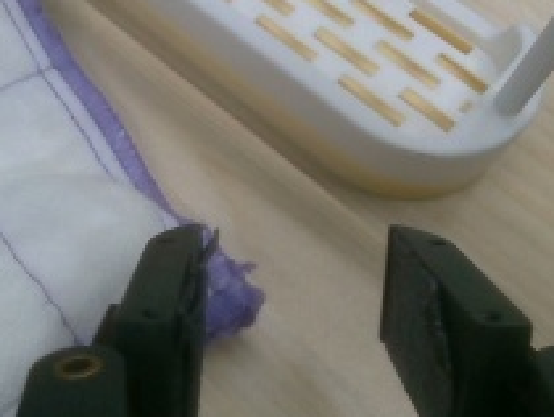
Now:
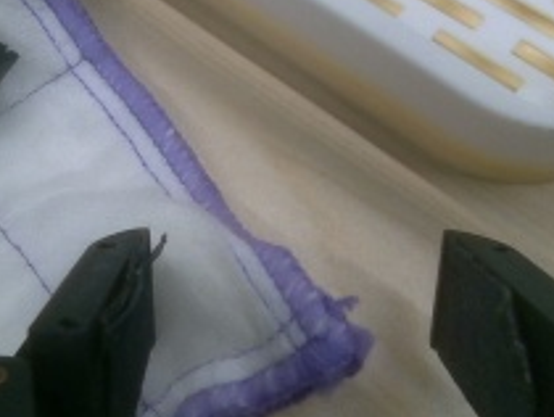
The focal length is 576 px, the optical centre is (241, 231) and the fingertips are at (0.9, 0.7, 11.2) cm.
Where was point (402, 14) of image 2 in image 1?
[316, 60]
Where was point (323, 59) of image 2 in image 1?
[251, 89]
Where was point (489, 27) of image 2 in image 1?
[383, 76]
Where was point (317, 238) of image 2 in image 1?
[236, 230]
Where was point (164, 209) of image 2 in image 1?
[109, 191]
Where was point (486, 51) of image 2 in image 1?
[379, 94]
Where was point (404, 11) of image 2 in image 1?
[318, 58]
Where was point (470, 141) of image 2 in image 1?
[360, 160]
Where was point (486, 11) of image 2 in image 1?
[382, 63]
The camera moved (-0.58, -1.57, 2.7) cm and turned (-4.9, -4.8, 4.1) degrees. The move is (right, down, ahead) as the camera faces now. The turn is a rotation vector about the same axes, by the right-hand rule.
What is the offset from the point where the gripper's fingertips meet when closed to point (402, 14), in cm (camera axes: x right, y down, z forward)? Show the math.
Same point in image 1: (316, 60)
Lens distortion: small
Corrected for the turn = (316, 60) rotated by (4.9, 4.8, -4.1) degrees = (354, -5)
Shift in x = 354 − 402 = -48 px
Pixels from centre = 354 − 241 = 113 px
Depth = (focal length × move right − pixels from centre × move ahead) / shift = (576 × (-0.58) − 113 × 2.7) / (-48) = (-334.08 − 305.1) / (-48) = -639.18 / (-48) = 13.3 cm
Right of the camera = (x − centre x) × depth / focal length = (402 − 241) × 13.3 / 576 = 3.7 cm
Down from the camera = (y − centre y) × depth / focal length = (14 − 231) × 13.3 / 576 = -5.0 cm
From the fingertips = (right, down, depth) − fingertips = (3.7, -5.0, 13.3) − (0.9, 0.7, 11.2) = (2.8, -5.7, 2.1) cm
Would closing now pinch that exact spot? no
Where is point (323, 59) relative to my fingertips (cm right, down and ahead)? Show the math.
Same point in image 1: (251, 89)
Lens distortion: small
Corrected for the turn = (251, 89) rotated by (4.9, 4.8, -4.1) degrees = (288, 33)
Shift in x = 288 − 323 = -35 px
Pixels from centre = 288 − 241 = 47 px
Depth = (focal length × move right − pixels from centre × move ahead) / shift = (576 × (-0.58) − 47 × 2.7) / (-35) = (-334.08 − 126.9) / (-35) = -460.98 / (-35) = 13.2 cm
Right of the camera = (x − centre x) × depth / focal length = (323 − 241) × 13.2 / 576 = 1.9 cm
Down from the camera = (y − centre y) × depth / focal length = (59 − 231) × 13.2 / 576 = -3.9 cm
From the fingertips = (right, down, depth) − fingertips = (1.9, -3.9, 13.2) − (0.9, 0.7, 11.2) = (1.0, -4.6, 2.0) cm
Would closing now pinch that exact spot? no
